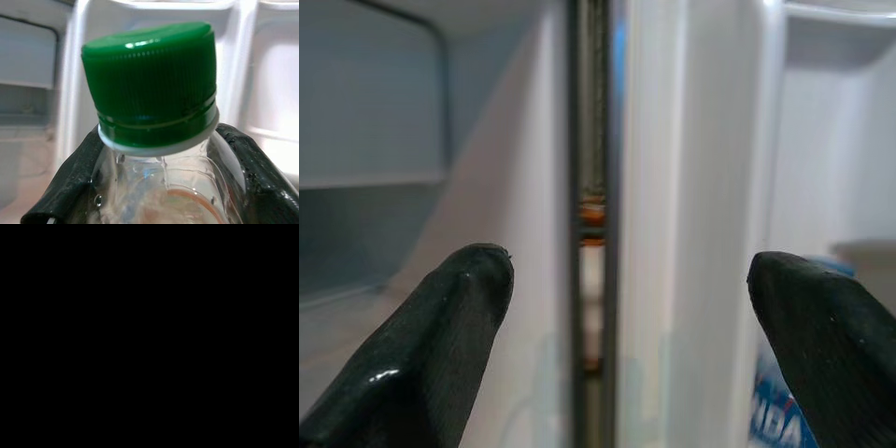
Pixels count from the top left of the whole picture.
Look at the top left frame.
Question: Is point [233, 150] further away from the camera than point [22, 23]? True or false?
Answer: False.

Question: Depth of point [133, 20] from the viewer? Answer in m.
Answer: About 0.20 m.

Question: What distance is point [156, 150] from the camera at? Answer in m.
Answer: About 0.06 m.

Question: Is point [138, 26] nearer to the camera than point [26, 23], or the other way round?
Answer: Point [138, 26].

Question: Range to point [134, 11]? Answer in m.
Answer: About 0.20 m.

